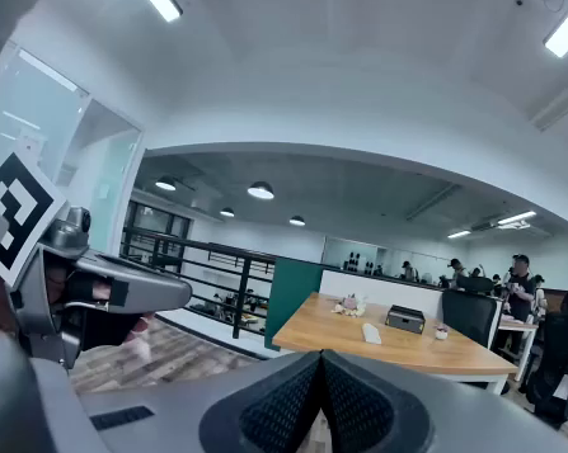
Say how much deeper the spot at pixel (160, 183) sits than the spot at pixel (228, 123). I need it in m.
Roughly 2.41 m.
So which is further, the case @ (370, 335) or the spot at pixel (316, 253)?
The spot at pixel (316, 253).
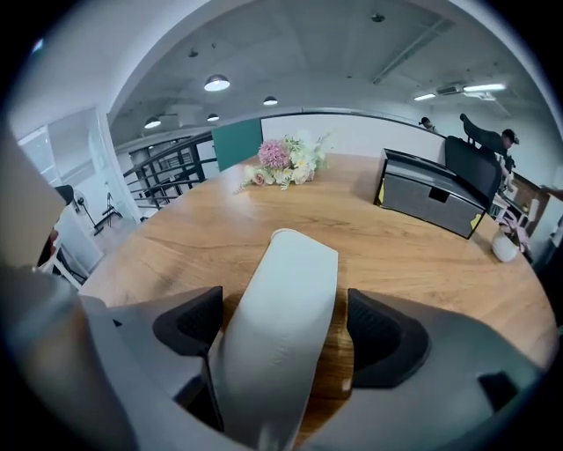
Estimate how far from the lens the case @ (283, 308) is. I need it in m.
Roughly 0.08 m.
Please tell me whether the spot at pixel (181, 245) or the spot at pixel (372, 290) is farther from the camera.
The spot at pixel (181, 245).
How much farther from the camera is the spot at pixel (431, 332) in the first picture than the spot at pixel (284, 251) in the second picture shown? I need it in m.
0.61 m.
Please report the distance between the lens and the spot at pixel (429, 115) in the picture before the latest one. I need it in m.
Roughly 1.59 m.
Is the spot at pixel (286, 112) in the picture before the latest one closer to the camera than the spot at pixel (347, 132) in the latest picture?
No.
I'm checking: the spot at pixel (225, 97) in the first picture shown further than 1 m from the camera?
Yes.
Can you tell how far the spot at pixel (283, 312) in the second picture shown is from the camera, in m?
Roughly 0.08 m.
